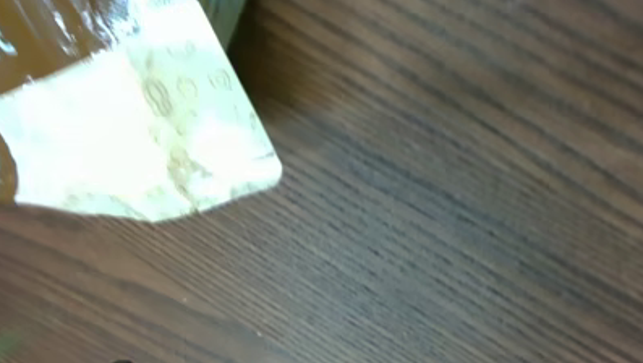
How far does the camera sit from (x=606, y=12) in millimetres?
110

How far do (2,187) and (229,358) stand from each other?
10.2cm

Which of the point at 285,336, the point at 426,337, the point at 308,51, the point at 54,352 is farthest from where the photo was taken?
the point at 54,352

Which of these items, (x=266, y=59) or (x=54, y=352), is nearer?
(x=266, y=59)

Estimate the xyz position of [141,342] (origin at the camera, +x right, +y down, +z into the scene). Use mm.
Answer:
(-77, 69, 224)

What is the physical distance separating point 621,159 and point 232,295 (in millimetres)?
132

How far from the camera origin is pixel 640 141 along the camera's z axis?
11.7cm

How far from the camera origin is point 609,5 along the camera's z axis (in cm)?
11.0

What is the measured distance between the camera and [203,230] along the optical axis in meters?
0.18

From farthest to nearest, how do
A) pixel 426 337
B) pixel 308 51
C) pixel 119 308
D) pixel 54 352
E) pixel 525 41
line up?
pixel 54 352
pixel 119 308
pixel 426 337
pixel 308 51
pixel 525 41

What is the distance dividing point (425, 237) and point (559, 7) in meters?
0.07

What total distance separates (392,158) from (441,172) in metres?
0.01

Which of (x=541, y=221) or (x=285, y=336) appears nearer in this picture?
(x=541, y=221)

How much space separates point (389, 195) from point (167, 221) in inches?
3.34

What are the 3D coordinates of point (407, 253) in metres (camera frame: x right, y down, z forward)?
(0.025, 0.021, 0.154)

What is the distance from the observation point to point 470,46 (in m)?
0.12

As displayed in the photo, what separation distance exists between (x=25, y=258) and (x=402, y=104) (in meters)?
0.19

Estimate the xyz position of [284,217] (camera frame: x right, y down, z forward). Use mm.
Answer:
(-12, 12, 167)

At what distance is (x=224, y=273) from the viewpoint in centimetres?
18.8

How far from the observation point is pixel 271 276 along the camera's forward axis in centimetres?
17.9

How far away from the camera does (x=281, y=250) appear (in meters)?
0.17

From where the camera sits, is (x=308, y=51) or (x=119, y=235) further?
(x=119, y=235)

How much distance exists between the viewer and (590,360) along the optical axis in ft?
0.47
